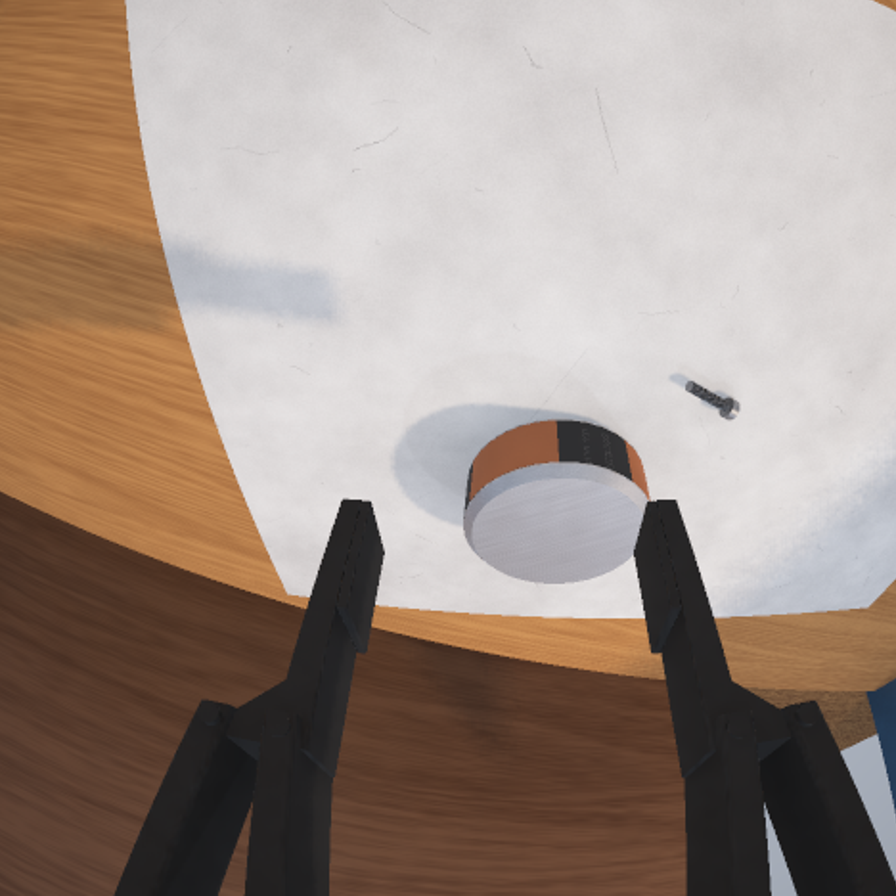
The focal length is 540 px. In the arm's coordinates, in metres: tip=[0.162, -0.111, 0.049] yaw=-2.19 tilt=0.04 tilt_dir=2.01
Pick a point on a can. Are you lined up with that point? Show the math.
Can: at (556, 502)
Going straight down, the gripper lands at: (514, 332)
Gap right in the image ≈ 0.017 m
Gap up in the image ≈ -0.059 m
Image right, in the arm's axes = (cos(yaw), sin(yaw)) = (cos(-2.19), sin(-2.19)) = (-0.580, -0.814)
Image up, in the arm's axes = (-sin(yaw), cos(yaw)) = (0.814, -0.580)
Move = gap right × image right + gap up × image up = 0.017 × (-0.580, -0.814) + (-0.059) × (0.814, -0.580) = (-0.058, 0.020) m
Goal = tip + move = (0.162, -0.111) + (-0.058, 0.020) = (0.104, -0.091) m
Distance to move = √((-0.058)² + 0.020²) = 0.061 m
Lined up (within 0.02 m)? 0.061 ≥ 0.02, so no
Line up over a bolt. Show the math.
Bolt: at (713, 399)
Going straight down, the gripper lands at: (514, 332)
Gap right in the image ≈ 0.084 m
Gap up in the image ≈ -0.026 m
Image right, in the arm's axes = (cos(yaw), sin(yaw)) = (cos(-2.19), sin(-2.19)) = (-0.580, -0.814)
Image up, in the arm's axes = (-sin(yaw), cos(yaw)) = (0.814, -0.580)
Move = gap right × image right + gap up × image up = 0.084 × (-0.580, -0.814) + (-0.026) × (0.814, -0.580) = (-0.070, -0.053) m
Goal = tip + move = (0.162, -0.111) + (-0.070, -0.053) = (0.092, -0.164) m
Distance to move = √((-0.070)² + (-0.053)²) = 0.088 m
Already lined up (within 0.02 m)? 0.088 ≥ 0.02, so no
